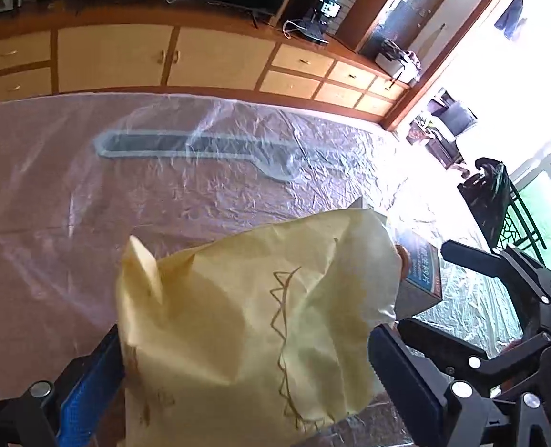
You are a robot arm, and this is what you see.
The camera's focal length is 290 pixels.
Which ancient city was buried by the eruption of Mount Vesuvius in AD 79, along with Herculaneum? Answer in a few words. Pompeii
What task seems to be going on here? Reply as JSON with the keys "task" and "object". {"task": "reaching for or handling an item on a table", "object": "crumpled yellowish paper item"}
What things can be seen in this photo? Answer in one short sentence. A crumpled yellowish paper item, a small blue patterned object, a plastic-covered table, wooden drawers, a black bag and parts of a black gripper are in view.
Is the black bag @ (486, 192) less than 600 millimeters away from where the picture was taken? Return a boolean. False
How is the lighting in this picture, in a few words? Bright and overexposed at the upper right
